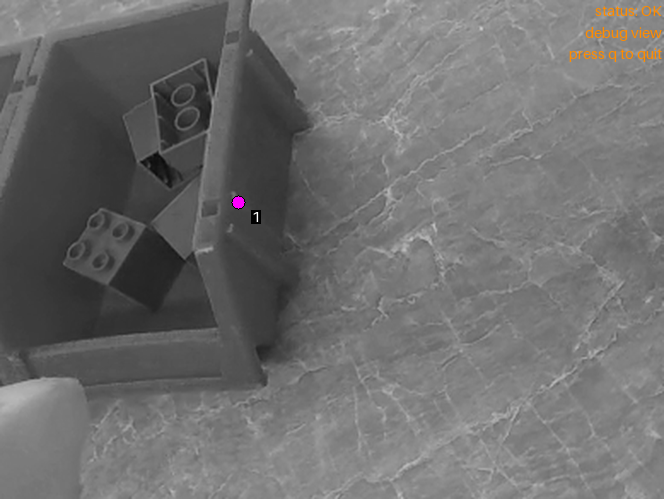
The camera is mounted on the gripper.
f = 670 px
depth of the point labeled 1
265 millimeters.
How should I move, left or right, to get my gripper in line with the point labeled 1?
Left.
